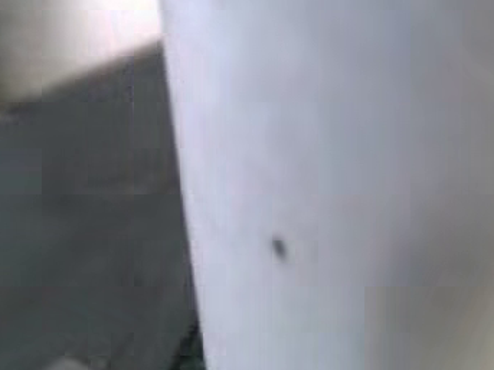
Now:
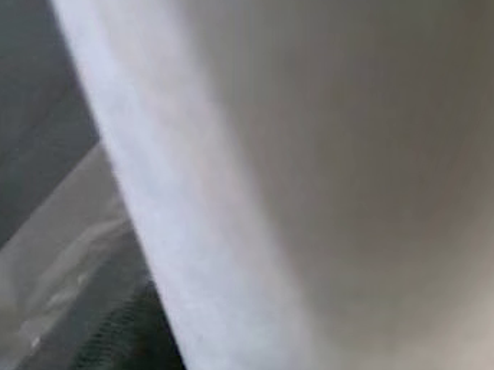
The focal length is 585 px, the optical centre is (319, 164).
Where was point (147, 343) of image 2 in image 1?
on the gripper
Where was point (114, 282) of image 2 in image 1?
on the gripper
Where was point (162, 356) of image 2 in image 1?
on the gripper
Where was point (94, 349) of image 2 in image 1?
on the gripper
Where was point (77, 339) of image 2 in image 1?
on the gripper
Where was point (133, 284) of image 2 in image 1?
on the gripper
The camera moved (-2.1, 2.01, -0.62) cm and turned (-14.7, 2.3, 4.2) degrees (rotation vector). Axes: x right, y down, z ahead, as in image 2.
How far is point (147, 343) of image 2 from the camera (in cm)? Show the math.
Match in image 1: it moves with the camera, so can't triangulate
Depth ≈ 6.5 cm
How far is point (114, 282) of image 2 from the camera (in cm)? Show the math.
Match in image 1: it moves with the camera, so can't triangulate
Depth ≈ 6.9 cm
